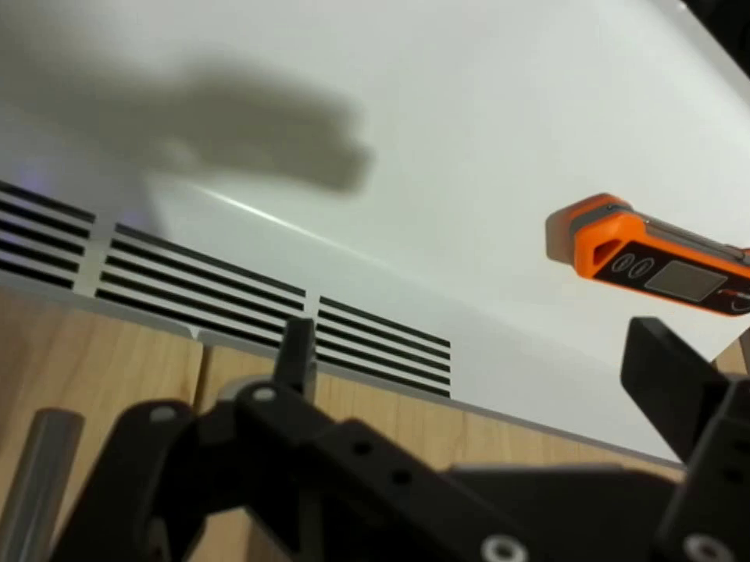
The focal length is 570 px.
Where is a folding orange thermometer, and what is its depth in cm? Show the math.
Position in the image: (637, 254)
Edge pixels: (659, 297), (683, 230)
Span in the image = √((683 - 659)² + (297 - 230)²) = 71 px
Physical span ≈ 3.8 cm
Distance from the camera = focal length × physical span / span in the image = 570 × 3.8 / 71 = 30.5 cm
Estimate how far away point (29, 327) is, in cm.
17.4
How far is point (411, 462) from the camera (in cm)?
8.8
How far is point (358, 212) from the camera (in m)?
0.259
